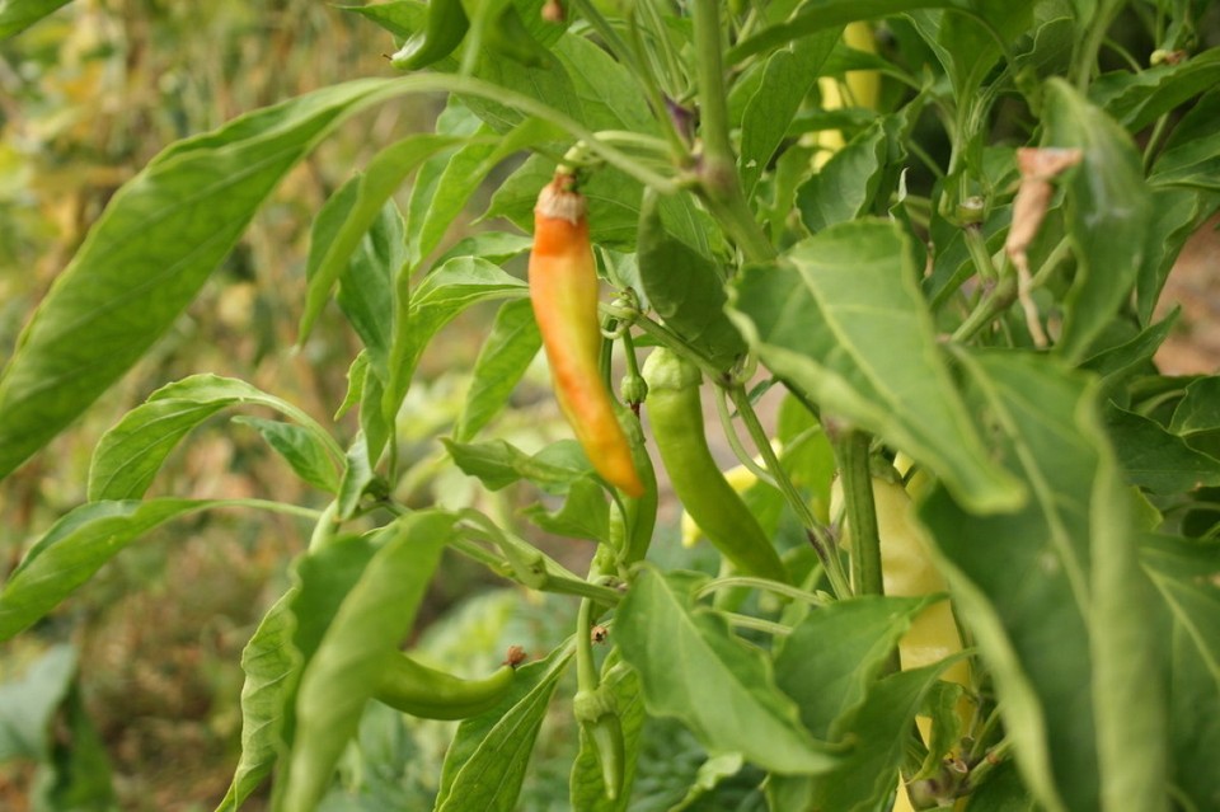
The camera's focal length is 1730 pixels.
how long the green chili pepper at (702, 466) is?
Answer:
8.5 cm
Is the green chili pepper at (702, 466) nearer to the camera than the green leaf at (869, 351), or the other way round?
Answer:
The green leaf
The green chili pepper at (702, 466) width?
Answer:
1.7 cm
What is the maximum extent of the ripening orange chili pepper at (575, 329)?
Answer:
9.5 cm
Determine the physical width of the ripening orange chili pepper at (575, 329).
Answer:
1.7 cm
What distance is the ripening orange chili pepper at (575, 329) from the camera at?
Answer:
51.4 cm
